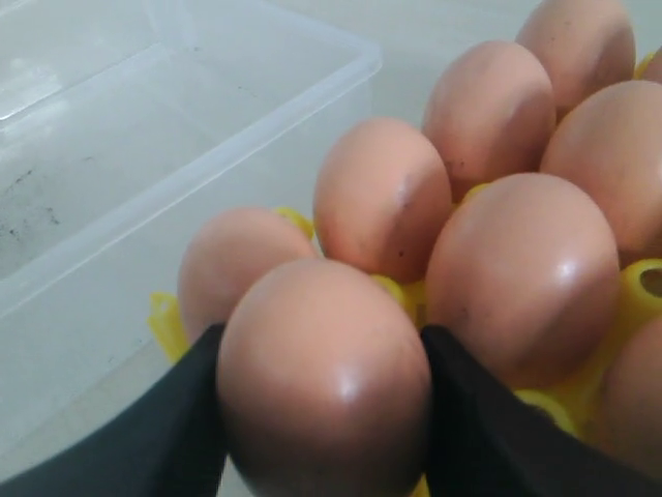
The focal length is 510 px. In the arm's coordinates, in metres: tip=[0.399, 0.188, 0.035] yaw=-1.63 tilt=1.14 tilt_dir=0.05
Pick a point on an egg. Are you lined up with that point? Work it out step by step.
Egg: pixel (323, 382)
Spot straight below the gripper: (326, 363)
Gap right in the picture ≈ 0.006 m
Gap up in the picture ≈ -0.020 m
Picture right, in the arm's axes = (cos(yaw), sin(yaw)) = (cos(-1.63), sin(-1.63)) = (-0.059, -0.998)
Picture up, in the arm's axes = (-sin(yaw), cos(yaw)) = (0.998, -0.059)
Move = gap right × picture right + gap up × picture up = 0.006 × (-0.059, -0.998) + (-0.020) × (0.998, -0.059) = (-0.020, -0.005) m
New position = tip + move = (0.399, 0.188) + (-0.020, -0.005) = (0.379, 0.183) m
Length of the move = √((-0.020)² + (-0.005)²) = 0.021 m
Lined up (within 0.02 m)? 0.021 ≥ 0.02, so no
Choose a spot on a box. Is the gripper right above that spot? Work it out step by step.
Box: pixel (155, 114)
Spot straight below the gripper: (326, 363)
Gap right in the picture ≈ -0.117 m
Gap up in the picture ≈ 0.208 m
Picture right, in the arm's axes = (cos(yaw), sin(yaw)) = (cos(-1.63), sin(-1.63)) = (-0.059, -0.998)
Picture up, in the arm's axes = (-sin(yaw), cos(yaw)) = (0.998, -0.059)
Move = gap right × picture right + gap up × picture up = -0.117 × (-0.059, -0.998) + 0.208 × (0.998, -0.059) = (0.214, 0.104) m
New position = tip + move = (0.399, 0.188) + (0.214, 0.104) = (0.613, 0.292) m
Length of the move = √(0.214² + 0.104²) = 0.238 m
Lined up (within 0.02 m)? 0.238 ≥ 0.02, so no
